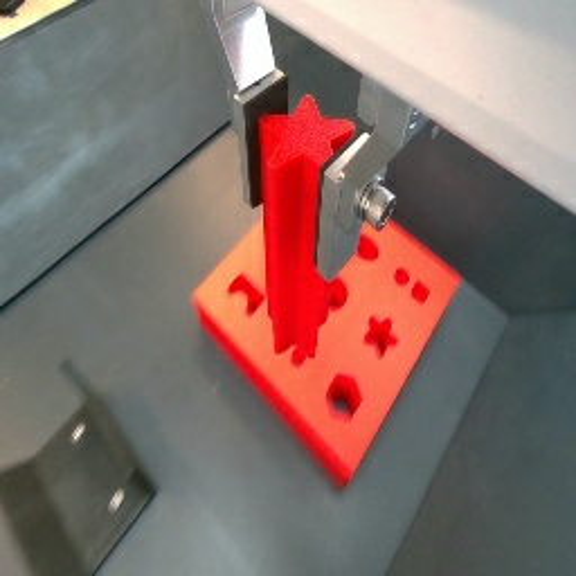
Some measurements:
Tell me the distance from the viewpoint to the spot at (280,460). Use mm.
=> 383
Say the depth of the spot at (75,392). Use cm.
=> 41.2
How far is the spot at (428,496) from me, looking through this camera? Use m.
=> 0.360
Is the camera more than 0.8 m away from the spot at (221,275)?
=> no
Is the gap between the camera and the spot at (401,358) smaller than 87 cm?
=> yes
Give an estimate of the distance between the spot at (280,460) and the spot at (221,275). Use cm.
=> 17.2
